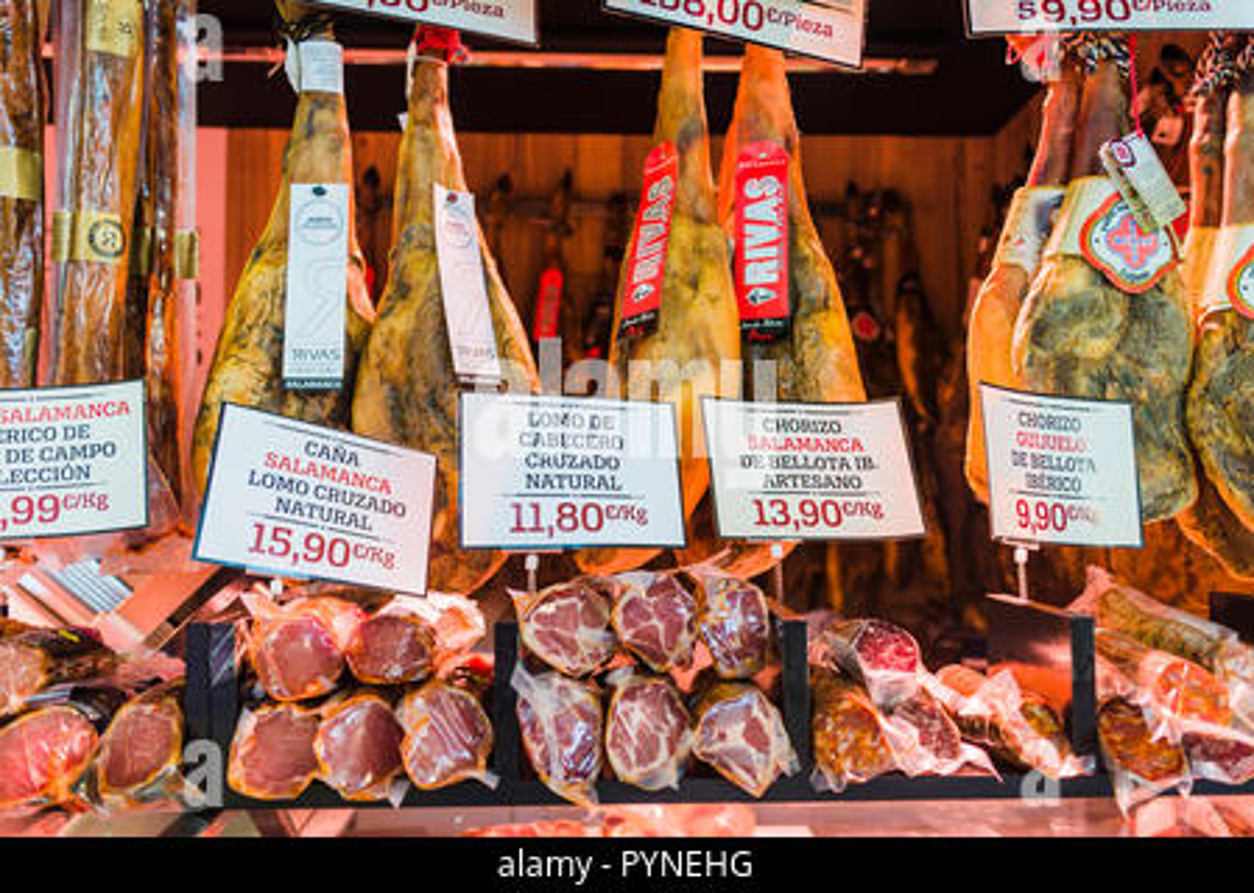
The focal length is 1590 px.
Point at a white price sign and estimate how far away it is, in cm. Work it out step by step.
Position in the image: (316, 503)
Endpoints: (210, 478), (428, 531)
Span in the image = sqrt((428 - 210)^2 + (531 - 478)^2) = 224 px
Actual span: about 20.4 cm
Distance = focal length * actual span / span in the image = 1590 * 20.4 / 224 = 144.8 cm
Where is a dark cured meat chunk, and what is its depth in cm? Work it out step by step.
Position in the image: (562, 732)
Endpoints: (543, 676), (585, 805)
Span in the image = sqrt((585 - 543)^2 + (805 - 676)^2) = 136 px
Actual span: about 12.1 cm
Distance = focal length * actual span / span in the image = 1590 * 12.1 / 136 = 141.5 cm
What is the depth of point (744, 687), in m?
1.46
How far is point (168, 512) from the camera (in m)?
1.60
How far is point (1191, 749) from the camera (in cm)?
149.7
